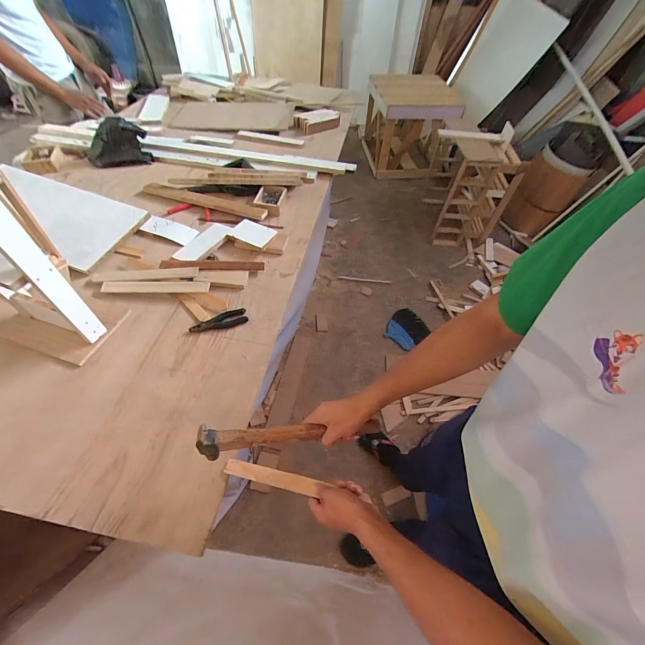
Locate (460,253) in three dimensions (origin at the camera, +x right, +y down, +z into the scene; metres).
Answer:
(1.030, -0.518, 2.197)

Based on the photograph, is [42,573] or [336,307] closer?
[42,573]

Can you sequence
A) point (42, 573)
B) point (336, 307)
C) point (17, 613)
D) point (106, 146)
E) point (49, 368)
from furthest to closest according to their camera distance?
1. point (336, 307)
2. point (106, 146)
3. point (42, 573)
4. point (17, 613)
5. point (49, 368)

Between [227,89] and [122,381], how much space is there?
1.79 metres

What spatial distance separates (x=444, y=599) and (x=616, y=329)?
1.075ft

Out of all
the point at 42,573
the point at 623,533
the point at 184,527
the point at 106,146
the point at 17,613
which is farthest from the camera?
the point at 106,146

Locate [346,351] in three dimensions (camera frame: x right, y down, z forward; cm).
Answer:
(13.1, 16.0, 163.2)

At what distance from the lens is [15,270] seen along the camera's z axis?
0.56 metres

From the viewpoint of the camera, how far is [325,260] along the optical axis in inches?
79.08

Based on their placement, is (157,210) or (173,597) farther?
(157,210)

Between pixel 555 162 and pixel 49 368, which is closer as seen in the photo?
pixel 49 368

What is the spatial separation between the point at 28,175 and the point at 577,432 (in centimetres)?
159.0

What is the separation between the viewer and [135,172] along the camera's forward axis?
3.991 ft

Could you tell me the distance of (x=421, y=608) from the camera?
32.7 centimetres

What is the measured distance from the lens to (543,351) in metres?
0.31

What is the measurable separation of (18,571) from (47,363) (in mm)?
721

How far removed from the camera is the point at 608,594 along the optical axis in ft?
0.64

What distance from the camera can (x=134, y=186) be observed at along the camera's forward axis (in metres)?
1.21

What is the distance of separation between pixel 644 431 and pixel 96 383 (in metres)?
0.86

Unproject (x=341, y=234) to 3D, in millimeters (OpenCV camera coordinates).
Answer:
(140, -651, 2191)

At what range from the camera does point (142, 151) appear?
1264 mm

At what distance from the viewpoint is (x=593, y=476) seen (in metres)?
0.22

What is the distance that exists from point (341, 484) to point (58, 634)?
2.937ft
